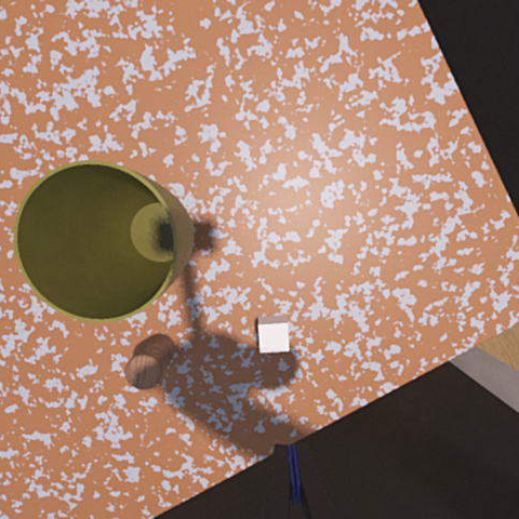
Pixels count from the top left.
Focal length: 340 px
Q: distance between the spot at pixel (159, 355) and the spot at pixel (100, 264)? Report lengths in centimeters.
9.8
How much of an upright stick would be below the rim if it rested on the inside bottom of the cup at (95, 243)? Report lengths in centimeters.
14.2
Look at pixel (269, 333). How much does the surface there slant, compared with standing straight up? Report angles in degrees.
90
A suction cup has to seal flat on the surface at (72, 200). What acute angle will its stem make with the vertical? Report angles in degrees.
86
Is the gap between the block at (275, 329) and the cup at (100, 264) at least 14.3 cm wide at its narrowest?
no
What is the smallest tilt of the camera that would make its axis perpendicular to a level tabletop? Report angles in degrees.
7
